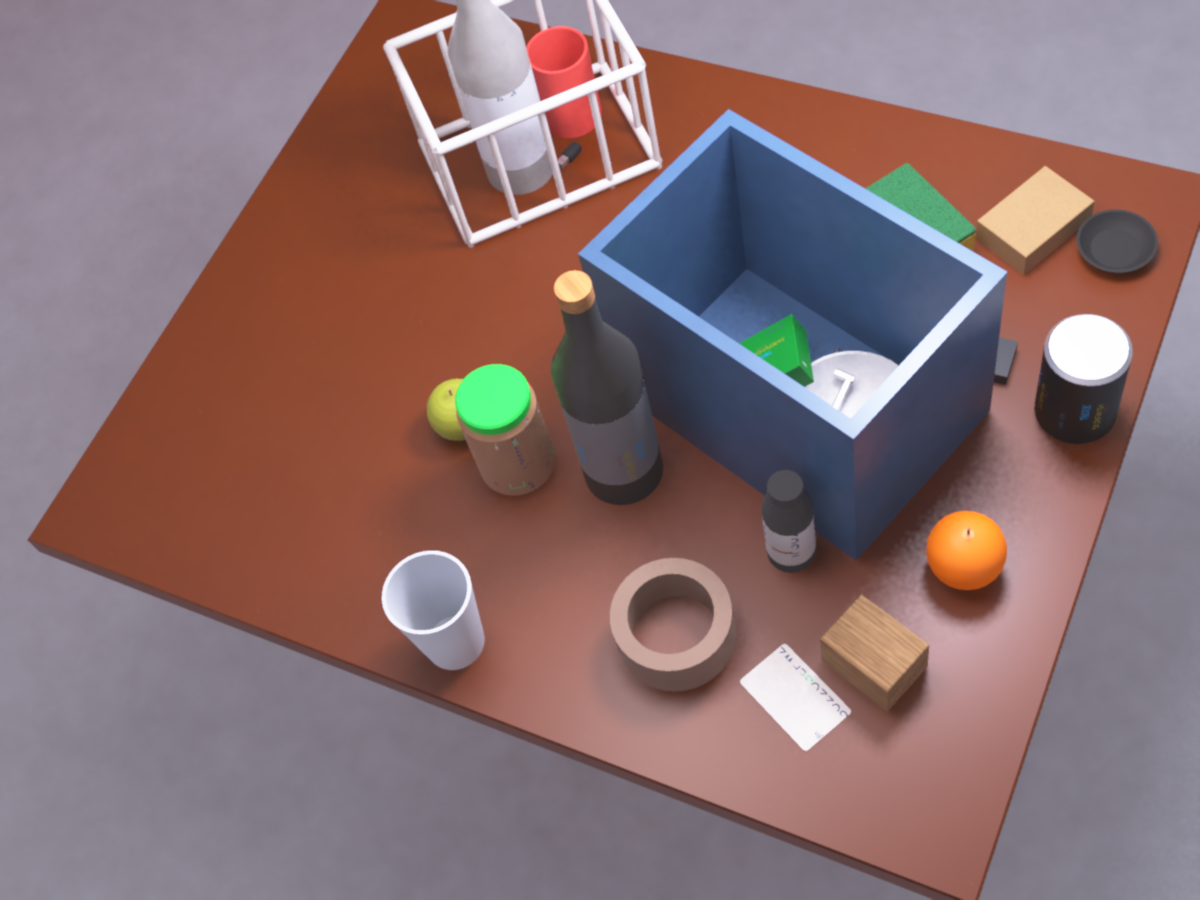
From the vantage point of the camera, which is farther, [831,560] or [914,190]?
[914,190]

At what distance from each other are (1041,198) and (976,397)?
0.256 metres

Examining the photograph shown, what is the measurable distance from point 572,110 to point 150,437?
55.7 cm

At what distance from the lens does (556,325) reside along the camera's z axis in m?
1.614

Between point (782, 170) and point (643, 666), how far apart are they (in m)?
0.454

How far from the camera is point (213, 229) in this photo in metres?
2.701

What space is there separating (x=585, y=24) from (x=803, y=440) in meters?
1.674

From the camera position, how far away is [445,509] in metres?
1.527

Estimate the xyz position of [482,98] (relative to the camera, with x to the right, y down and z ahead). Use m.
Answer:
(-0.116, -0.348, 1.579)

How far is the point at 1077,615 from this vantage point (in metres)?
2.138

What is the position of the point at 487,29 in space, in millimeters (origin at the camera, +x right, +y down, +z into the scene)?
(-107, -401, 1523)

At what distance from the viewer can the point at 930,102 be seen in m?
2.610

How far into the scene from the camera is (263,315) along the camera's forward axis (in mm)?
1676

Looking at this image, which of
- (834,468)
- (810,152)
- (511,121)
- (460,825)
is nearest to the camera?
(834,468)

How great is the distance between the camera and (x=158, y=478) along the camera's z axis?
5.227 feet

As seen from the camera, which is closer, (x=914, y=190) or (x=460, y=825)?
(x=914, y=190)

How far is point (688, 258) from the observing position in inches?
59.27

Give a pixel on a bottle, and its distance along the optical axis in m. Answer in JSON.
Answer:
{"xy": [604, 399], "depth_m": 1.340}
